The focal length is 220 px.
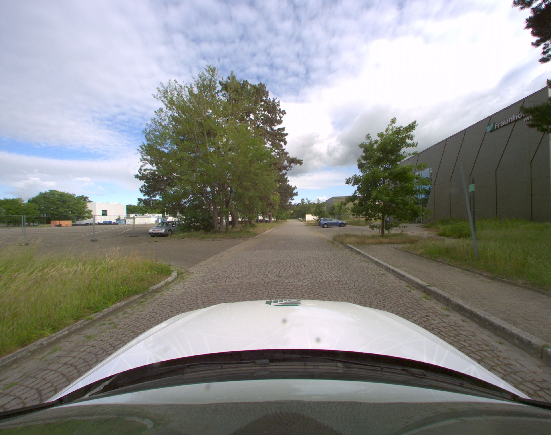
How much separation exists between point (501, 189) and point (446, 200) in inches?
270

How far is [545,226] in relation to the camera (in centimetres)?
1268

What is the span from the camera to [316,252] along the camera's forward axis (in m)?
9.47

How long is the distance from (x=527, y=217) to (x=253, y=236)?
21342 millimetres

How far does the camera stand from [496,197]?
18487mm

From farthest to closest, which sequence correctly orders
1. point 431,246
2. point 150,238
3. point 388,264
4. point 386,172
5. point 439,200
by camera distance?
point 439,200, point 150,238, point 386,172, point 431,246, point 388,264

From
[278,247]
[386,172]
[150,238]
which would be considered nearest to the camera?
[278,247]

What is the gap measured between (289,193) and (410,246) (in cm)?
4125

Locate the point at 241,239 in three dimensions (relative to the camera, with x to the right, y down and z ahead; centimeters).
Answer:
(-270, 168, 1702)

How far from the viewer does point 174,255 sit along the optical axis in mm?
10029

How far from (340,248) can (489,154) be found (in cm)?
1921

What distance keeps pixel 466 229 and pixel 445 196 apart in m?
13.8

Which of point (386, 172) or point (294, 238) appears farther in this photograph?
point (294, 238)

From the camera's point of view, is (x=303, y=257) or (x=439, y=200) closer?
(x=303, y=257)

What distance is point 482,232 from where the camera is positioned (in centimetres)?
1257

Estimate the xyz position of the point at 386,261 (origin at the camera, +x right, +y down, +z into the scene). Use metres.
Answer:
(3.62, 1.42, 6.95)

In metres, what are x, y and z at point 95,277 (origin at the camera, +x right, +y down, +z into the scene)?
(-3.62, 1.19, 4.41)

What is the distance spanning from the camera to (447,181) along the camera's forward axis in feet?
80.4

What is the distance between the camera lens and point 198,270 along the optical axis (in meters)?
7.11

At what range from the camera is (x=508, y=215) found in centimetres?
1747

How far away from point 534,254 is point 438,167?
25451mm

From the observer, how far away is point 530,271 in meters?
4.34

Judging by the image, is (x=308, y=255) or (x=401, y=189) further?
(x=401, y=189)
